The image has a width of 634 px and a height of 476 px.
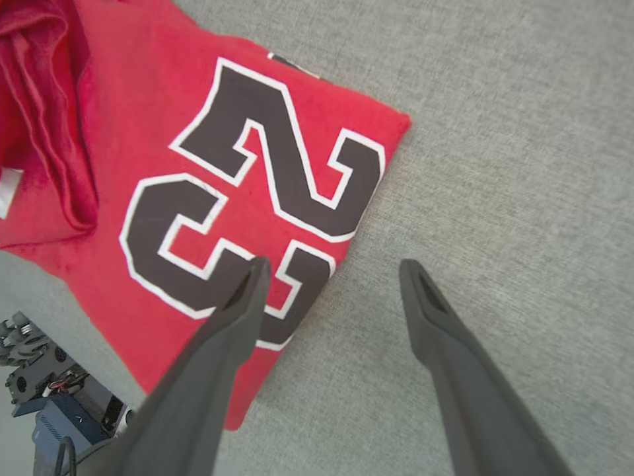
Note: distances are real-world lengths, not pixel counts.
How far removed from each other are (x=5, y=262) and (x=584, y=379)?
332 mm

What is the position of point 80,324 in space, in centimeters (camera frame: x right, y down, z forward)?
(-14.5, 5.3, 19.7)

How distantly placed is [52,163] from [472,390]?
0.17 meters

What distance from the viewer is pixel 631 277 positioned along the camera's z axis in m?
0.11

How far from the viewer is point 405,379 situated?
0.435ft

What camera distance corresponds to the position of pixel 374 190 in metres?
0.12

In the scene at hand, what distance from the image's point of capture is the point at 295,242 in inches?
4.91

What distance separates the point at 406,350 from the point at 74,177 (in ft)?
0.52

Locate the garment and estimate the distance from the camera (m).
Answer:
(216,165), 0.127 m

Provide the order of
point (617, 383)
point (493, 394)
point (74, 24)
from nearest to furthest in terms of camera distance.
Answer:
point (493, 394)
point (617, 383)
point (74, 24)

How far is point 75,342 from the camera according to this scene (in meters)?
0.20

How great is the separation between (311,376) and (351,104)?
116 millimetres

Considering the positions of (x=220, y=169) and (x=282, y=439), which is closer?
(x=220, y=169)

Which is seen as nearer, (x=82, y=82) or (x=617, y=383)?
(x=617, y=383)

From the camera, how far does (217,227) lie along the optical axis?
0.12 meters

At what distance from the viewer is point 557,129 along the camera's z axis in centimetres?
11.4

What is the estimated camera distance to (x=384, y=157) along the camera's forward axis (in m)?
0.12

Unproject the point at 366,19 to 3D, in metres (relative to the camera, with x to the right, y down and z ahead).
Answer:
(0.021, -0.091, 0.133)
